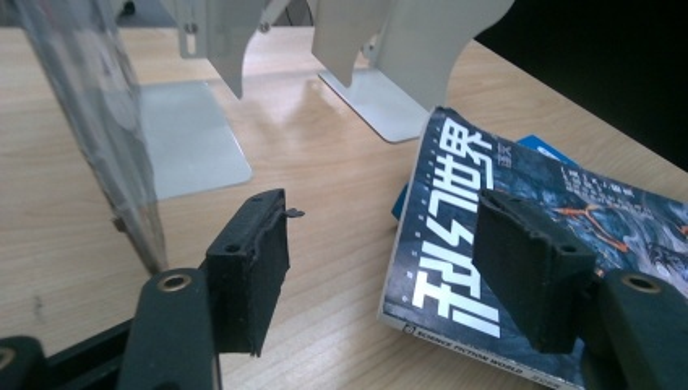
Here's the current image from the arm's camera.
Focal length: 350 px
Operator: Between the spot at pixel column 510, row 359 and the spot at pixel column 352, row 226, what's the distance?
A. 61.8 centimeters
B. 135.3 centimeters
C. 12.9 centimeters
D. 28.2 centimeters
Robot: C
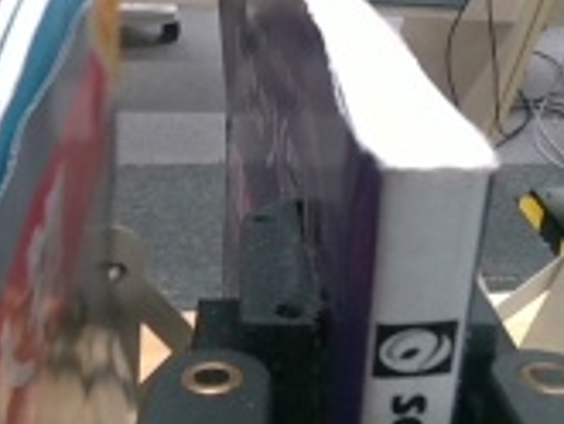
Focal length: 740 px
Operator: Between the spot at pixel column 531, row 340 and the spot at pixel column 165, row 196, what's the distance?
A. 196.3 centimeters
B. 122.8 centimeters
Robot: B
